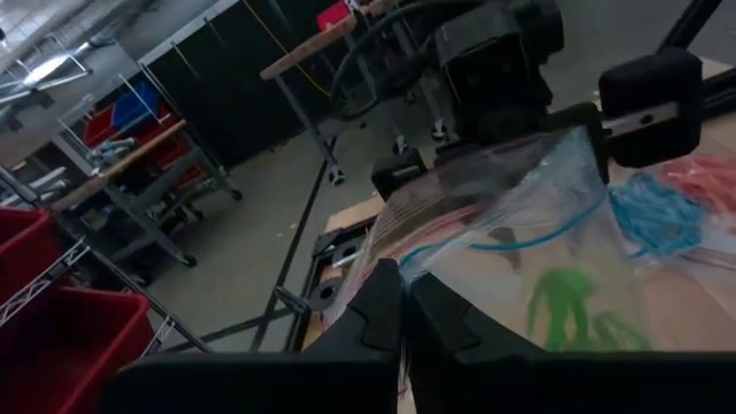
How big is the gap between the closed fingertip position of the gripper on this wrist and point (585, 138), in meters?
0.145

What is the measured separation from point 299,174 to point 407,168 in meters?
3.526

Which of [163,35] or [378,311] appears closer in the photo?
[378,311]

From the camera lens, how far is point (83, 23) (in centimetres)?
444.1

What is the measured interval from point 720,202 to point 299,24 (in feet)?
14.588

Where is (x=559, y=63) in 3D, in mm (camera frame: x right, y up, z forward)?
(1365, 1057, 2666)

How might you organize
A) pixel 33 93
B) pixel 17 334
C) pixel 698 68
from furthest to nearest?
pixel 33 93 > pixel 17 334 > pixel 698 68

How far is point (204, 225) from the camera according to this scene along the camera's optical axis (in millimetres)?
3979

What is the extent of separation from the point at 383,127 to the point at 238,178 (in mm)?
2280

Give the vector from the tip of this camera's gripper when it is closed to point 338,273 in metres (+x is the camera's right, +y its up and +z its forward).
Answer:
(-0.065, -0.090, 0.540)

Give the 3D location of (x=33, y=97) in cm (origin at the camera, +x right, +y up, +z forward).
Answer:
(-418.0, 140.6, 457.8)

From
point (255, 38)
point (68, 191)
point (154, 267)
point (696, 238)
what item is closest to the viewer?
point (696, 238)

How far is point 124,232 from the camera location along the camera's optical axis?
137.63 inches

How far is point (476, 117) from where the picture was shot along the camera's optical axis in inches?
9.09

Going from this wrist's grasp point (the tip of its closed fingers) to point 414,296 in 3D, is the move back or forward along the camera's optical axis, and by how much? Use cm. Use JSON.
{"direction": "back", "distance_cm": 2.6}

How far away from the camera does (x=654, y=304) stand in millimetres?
344

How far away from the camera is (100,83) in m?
4.761

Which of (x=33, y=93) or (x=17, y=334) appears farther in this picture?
(x=33, y=93)

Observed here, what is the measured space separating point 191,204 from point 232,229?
58.38 inches

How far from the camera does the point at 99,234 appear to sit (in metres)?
3.483

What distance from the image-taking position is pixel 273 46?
428.3 cm

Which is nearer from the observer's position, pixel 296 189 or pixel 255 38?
pixel 296 189

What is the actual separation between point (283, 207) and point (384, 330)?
324.8cm

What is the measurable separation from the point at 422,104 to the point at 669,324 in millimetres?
3246

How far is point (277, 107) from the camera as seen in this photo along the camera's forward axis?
461.5 cm

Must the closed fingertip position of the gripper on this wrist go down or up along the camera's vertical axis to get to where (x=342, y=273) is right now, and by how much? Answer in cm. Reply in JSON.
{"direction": "down", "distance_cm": 9.0}

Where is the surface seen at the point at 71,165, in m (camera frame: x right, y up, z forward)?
(-3.294, 0.500, 4.062)
